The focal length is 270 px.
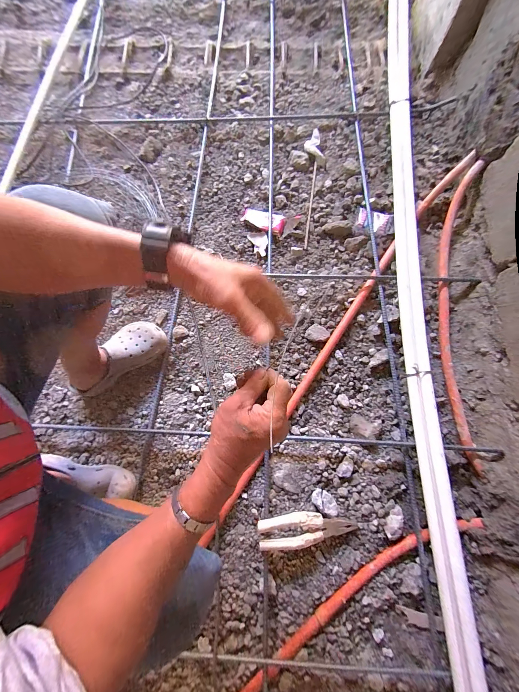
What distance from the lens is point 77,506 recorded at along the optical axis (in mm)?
341

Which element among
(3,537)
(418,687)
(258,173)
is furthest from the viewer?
(258,173)

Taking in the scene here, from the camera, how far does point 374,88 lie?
820 mm

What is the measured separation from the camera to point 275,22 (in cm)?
89.7

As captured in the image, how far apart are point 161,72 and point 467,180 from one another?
0.961 m

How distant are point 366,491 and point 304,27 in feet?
4.681

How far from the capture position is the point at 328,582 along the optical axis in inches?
21.85

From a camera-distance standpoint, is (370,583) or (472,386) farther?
(472,386)

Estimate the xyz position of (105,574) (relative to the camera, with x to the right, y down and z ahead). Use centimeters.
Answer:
(-14.1, 21.0, 24.6)

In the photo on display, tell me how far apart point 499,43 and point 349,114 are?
330mm

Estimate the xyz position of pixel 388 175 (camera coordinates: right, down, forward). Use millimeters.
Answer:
(361, -476, 747)

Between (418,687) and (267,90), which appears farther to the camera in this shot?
(267,90)

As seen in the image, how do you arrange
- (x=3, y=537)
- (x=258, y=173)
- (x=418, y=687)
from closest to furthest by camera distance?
(x=3, y=537), (x=418, y=687), (x=258, y=173)

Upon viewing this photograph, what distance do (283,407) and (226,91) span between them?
103.0 centimetres

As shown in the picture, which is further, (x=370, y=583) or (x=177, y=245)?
(x=370, y=583)

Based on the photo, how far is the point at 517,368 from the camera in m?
0.533

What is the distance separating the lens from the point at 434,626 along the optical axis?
54.1cm

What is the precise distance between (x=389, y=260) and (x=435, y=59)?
1.947 feet

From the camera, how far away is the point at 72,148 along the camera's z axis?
0.800 meters

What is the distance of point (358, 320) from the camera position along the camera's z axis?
0.662 meters

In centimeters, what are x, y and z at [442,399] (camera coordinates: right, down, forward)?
(42.9, 12.6, 62.7)

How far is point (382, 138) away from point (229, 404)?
0.898 meters

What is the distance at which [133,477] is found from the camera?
602mm
